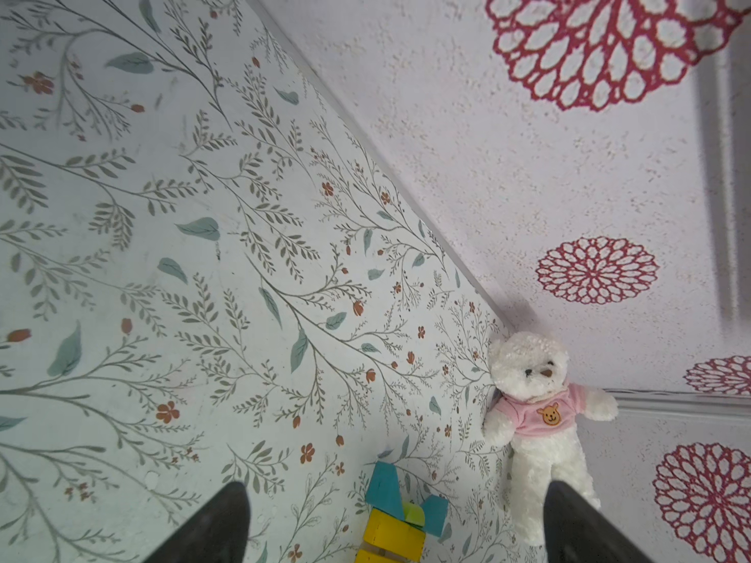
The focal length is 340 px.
Homework: in the wrist camera image, how far above or below the gripper axis is the carrot seen at x=392, y=558?
down: 0.324 metres
How far must I translate sideways so my jaws align with the carrot seen at x=392, y=558?
left: 0.012 metres
What's the remaining forward stroke to the carrot seen at x=392, y=558?
0.160 metres
